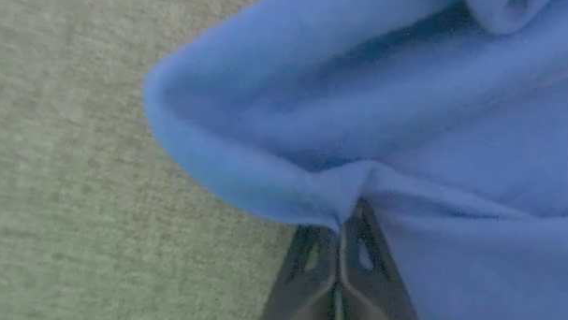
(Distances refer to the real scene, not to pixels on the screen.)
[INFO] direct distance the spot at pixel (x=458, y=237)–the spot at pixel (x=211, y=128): 2.3 in
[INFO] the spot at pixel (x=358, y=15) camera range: 3.7 in
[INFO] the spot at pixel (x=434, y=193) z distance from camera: 4.1 in
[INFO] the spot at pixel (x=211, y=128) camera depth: 3.9 in
